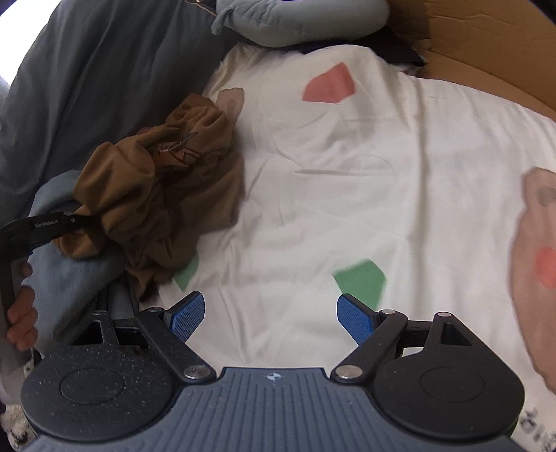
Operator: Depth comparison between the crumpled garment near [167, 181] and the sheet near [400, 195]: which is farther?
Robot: The crumpled garment lies farther out.
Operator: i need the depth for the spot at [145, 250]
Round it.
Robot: Looks like 30 cm.
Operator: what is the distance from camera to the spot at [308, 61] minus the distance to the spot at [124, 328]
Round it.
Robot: The spot at [308, 61] sits 24 cm further back.
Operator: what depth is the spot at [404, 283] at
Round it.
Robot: The depth is 20 cm.
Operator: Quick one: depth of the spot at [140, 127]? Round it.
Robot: 40 cm.
